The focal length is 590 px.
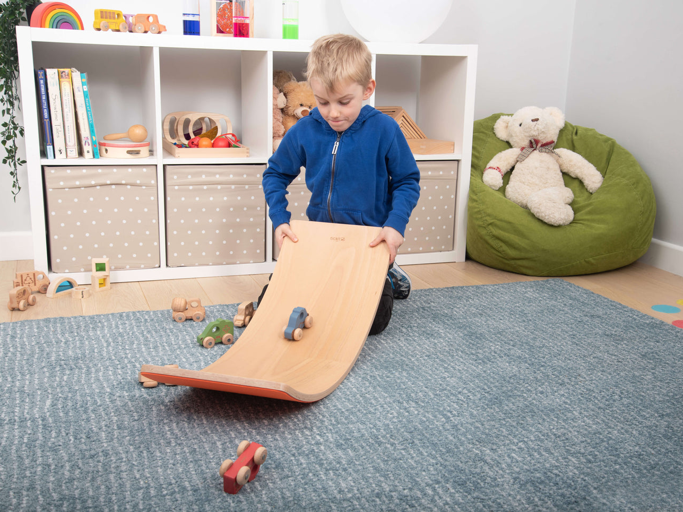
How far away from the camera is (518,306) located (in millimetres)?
1566

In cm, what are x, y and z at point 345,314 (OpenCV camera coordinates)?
(1, 12, 123)

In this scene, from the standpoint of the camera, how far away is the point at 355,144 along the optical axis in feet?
4.54

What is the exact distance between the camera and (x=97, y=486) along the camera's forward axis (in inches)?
31.3

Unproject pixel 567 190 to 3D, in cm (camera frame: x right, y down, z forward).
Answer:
(77, -22, 200)

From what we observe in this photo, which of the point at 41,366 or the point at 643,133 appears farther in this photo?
the point at 643,133

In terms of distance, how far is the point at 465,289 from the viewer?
1708 mm

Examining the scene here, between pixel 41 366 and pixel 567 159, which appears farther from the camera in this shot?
pixel 567 159

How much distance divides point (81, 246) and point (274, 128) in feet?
2.19

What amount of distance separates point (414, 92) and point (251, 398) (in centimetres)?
152

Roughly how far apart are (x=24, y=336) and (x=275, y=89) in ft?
3.29

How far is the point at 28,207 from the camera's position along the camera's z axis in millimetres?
1919

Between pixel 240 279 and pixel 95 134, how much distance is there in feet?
1.99

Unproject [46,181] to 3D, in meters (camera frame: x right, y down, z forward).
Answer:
(-0.79, -0.20, 1.61)

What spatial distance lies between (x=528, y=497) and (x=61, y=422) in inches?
28.3

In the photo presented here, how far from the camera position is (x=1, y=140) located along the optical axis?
1803mm

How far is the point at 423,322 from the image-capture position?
1449mm

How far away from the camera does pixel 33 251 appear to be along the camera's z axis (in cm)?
192

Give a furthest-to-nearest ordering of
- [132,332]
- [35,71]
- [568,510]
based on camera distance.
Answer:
[35,71] > [132,332] > [568,510]

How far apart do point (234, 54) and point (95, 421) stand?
141 centimetres

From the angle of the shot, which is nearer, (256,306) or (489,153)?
(256,306)

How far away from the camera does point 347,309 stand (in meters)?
1.24

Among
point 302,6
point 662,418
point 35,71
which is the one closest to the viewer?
point 662,418
